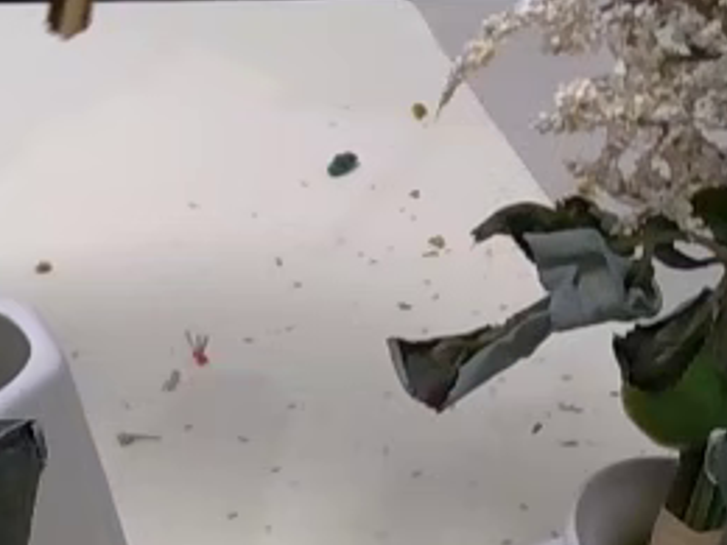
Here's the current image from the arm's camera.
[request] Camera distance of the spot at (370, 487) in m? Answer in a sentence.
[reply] The picture puts the spot at (370, 487) at a depth of 0.394 meters.
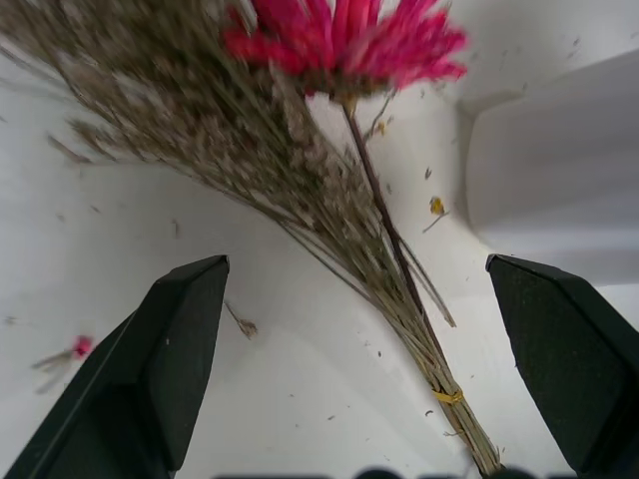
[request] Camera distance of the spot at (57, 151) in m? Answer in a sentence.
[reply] The picture puts the spot at (57, 151) at a depth of 0.122 meters.
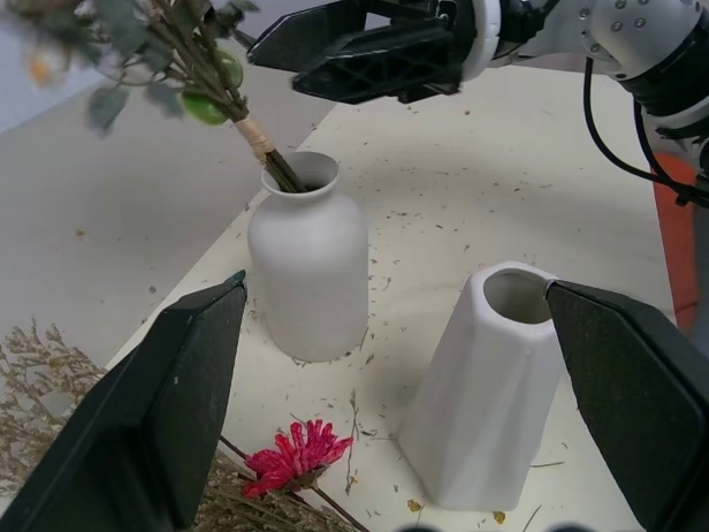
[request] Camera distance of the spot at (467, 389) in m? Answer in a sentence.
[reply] The picture puts the spot at (467, 389) at a depth of 0.190 meters.
